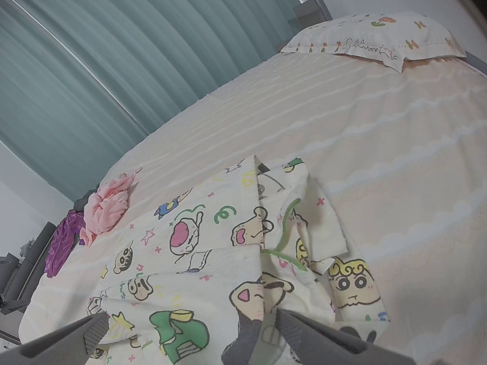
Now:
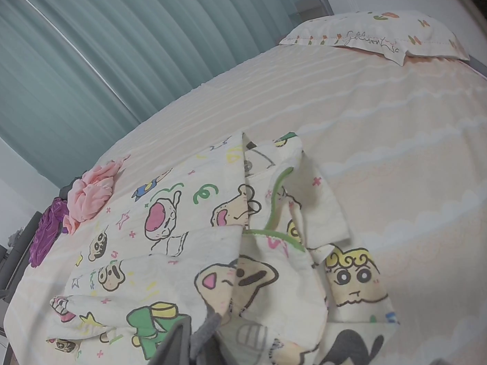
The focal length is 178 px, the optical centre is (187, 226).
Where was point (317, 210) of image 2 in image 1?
[321, 228]
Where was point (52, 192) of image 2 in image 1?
[64, 203]
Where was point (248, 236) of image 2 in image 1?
[265, 255]
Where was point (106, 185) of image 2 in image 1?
[122, 199]
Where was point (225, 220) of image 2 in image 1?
[243, 238]
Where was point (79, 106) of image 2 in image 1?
[87, 118]
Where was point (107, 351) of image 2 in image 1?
[138, 355]
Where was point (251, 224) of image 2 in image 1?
[265, 242]
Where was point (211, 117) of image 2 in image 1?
[220, 132]
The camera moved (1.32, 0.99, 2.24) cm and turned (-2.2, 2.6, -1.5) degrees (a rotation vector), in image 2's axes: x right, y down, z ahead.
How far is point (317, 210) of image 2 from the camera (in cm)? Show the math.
In image 1: (321, 228)
Lens distortion: too large to triangulate
Estimated depth: about 10.1 cm
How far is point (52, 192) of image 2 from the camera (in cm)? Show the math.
In image 1: (64, 203)
Lens distortion: too large to triangulate
Estimated depth: about 210.1 cm
